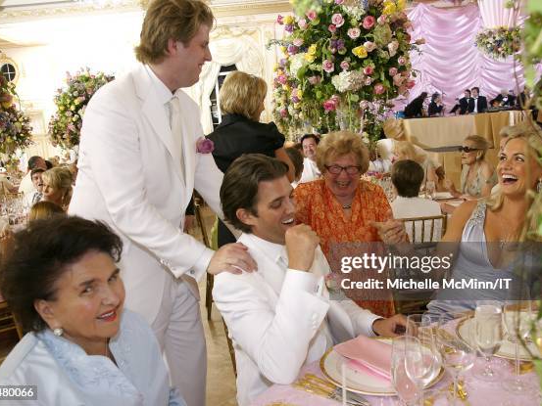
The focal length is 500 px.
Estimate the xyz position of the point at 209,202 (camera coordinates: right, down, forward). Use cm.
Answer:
(-30, 0, 238)

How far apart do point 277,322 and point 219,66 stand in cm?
1208

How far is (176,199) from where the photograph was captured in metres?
2.02

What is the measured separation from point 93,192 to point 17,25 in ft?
40.3

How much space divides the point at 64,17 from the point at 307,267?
502 inches

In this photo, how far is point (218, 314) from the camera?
4415mm

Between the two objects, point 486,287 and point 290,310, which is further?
point 486,287

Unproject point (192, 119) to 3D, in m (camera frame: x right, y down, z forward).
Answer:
(-0.35, -0.37, 2.21)

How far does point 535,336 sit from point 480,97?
12.5 m

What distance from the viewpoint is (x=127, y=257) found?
1.96 meters

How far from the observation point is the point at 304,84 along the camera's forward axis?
2.95 m

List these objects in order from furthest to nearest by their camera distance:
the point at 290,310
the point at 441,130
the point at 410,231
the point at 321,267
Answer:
the point at 441,130
the point at 410,231
the point at 321,267
the point at 290,310

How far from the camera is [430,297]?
10.2ft

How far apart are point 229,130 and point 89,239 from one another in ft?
6.35

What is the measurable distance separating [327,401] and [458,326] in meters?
0.47

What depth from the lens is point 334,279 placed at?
2173 mm

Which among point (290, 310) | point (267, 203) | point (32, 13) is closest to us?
point (290, 310)

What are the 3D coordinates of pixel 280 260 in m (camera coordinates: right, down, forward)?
(0.03, 0.20, 1.75)

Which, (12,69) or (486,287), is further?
(12,69)

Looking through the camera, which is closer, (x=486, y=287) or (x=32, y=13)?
(x=486, y=287)

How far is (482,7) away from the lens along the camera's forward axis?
10.3 m

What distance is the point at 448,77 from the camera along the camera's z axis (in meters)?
12.6

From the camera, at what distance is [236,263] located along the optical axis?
1.55 m
